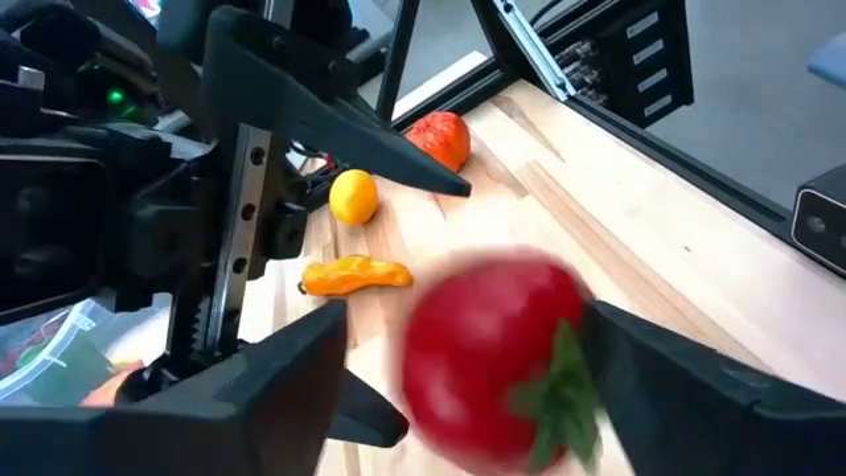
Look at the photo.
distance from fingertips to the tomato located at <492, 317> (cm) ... 1.0
